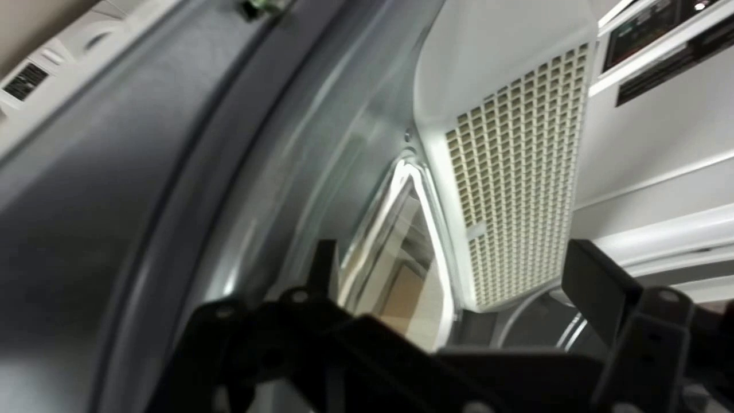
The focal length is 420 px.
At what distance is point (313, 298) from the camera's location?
0.115m

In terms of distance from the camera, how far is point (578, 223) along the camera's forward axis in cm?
57.5

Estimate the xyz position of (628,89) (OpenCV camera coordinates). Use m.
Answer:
(0.403, -0.185, 0.659)

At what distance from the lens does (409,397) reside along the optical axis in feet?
0.241

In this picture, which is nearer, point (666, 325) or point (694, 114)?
point (666, 325)

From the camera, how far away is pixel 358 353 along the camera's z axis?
8.7 cm

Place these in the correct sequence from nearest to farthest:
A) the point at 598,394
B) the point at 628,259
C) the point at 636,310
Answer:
the point at 598,394, the point at 636,310, the point at 628,259

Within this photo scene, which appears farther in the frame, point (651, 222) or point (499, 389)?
point (651, 222)

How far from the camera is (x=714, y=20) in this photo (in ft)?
1.915

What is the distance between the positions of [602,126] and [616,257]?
10.58 inches

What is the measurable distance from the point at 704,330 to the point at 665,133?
0.521m

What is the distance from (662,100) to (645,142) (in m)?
0.077

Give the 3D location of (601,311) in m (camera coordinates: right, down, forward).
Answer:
(0.073, 0.033, 0.133)

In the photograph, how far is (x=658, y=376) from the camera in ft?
0.259

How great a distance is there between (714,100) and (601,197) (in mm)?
162

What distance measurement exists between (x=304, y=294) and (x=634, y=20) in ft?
3.023

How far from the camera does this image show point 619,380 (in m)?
0.076

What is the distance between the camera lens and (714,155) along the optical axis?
0.448 meters

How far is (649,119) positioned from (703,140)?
0.109 m

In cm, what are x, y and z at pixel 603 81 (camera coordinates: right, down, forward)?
(40.6, -22.0, 73.5)

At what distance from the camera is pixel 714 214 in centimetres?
40.2

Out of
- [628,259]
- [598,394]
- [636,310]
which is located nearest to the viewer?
[598,394]

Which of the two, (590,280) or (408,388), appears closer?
(408,388)
